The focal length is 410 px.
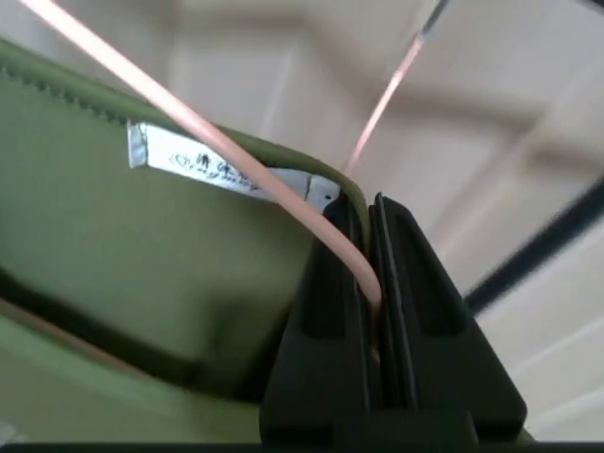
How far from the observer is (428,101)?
1.298ft

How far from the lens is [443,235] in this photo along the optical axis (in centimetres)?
53.8

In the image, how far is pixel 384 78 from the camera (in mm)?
387

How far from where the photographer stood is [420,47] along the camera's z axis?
1.166 ft

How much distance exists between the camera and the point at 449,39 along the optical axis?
348mm

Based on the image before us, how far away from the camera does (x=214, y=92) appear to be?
0.402 meters

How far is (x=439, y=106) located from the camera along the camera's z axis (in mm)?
398

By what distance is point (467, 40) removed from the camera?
348mm
